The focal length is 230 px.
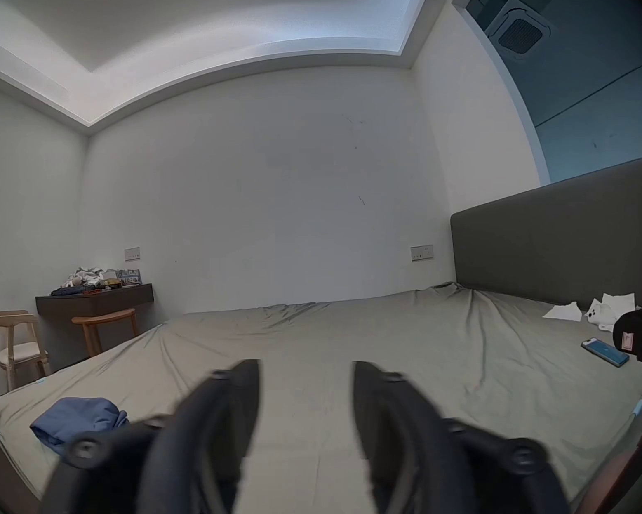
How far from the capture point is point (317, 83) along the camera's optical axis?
1518 mm

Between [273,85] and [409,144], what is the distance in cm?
114.6

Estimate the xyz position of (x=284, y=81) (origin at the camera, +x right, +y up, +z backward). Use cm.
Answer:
(-27.0, 138.2, -150.4)

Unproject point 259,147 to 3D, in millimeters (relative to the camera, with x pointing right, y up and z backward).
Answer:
(-427, 769, -1499)

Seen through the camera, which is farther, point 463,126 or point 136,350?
point 463,126

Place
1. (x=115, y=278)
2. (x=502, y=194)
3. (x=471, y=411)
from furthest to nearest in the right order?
(x=115, y=278) → (x=502, y=194) → (x=471, y=411)

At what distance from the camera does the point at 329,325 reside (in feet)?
3.308

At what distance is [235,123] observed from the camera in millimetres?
1486

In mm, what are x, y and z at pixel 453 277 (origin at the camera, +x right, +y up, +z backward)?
(984, -146, -1572)

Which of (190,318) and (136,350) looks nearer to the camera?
(136,350)

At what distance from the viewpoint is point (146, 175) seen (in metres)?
1.447

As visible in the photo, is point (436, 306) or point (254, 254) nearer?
point (436, 306)

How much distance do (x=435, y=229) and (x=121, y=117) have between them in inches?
114.50

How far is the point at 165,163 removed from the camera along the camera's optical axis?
1.457 meters

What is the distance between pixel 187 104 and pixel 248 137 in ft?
2.294

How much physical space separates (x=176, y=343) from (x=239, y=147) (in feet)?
4.348

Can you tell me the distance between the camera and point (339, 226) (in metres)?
1.533

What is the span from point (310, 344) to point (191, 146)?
1.626m

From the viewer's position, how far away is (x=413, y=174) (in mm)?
1556

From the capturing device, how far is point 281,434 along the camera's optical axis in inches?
13.68

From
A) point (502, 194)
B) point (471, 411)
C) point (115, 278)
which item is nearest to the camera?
point (471, 411)

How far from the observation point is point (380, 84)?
1544 mm

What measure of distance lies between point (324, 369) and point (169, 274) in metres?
1.425
